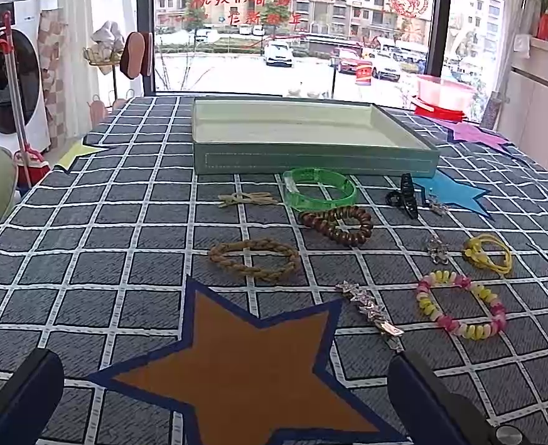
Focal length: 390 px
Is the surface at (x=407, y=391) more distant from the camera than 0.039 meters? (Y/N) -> Y
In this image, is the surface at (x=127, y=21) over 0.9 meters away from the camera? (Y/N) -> Y
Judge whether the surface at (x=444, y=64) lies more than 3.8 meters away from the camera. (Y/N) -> N
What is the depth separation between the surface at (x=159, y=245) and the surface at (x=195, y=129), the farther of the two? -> about 0.17 meters
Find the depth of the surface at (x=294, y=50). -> about 2.13 meters
